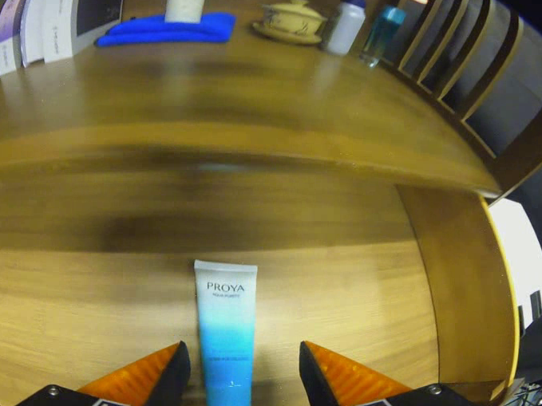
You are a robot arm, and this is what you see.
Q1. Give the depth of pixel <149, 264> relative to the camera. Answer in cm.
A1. ~17.8 centimeters.

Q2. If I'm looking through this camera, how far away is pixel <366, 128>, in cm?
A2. ~16.0 centimeters.

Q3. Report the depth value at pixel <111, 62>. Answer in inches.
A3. ~5.9 inches.

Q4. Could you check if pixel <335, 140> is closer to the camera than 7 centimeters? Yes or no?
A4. No.

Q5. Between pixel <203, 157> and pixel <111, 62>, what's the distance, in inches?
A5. ~5.9 inches.

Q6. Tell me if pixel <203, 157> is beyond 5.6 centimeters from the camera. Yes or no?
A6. Yes.

